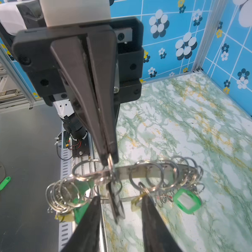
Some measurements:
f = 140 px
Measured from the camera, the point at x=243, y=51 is 26 inches away.
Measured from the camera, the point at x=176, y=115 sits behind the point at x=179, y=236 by 10 inches.
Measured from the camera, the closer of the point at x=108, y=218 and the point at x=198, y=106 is the point at x=108, y=218.
